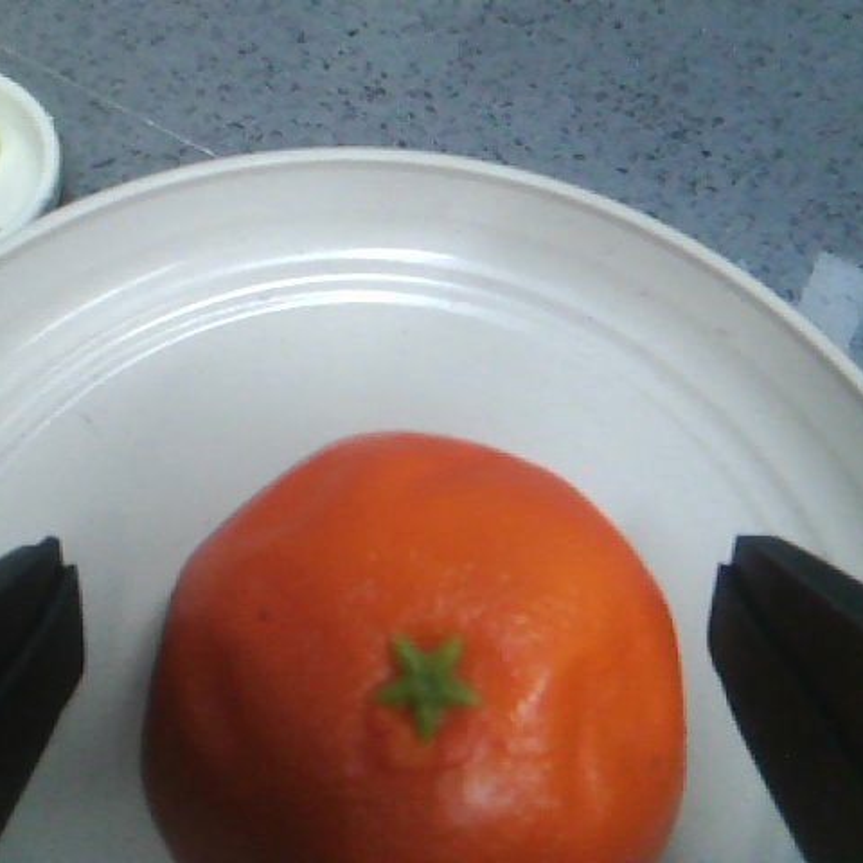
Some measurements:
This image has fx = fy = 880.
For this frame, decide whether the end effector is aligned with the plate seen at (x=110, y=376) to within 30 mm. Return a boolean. false
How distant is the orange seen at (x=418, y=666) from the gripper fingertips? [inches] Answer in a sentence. The distance separating the orange seen at (x=418, y=666) from the fingertips is 0.8 in.
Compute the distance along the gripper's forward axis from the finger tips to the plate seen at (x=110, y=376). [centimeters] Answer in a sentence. Only counting the approach direction, the plate seen at (x=110, y=376) is forward of the fingertip plane by 5.9 cm.
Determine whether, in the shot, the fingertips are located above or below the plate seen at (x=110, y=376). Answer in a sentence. The fingertips appear below the plate seen at (x=110, y=376) in the shot.
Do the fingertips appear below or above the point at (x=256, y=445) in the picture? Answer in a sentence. The fingertips appear below the point at (x=256, y=445) in the picture.
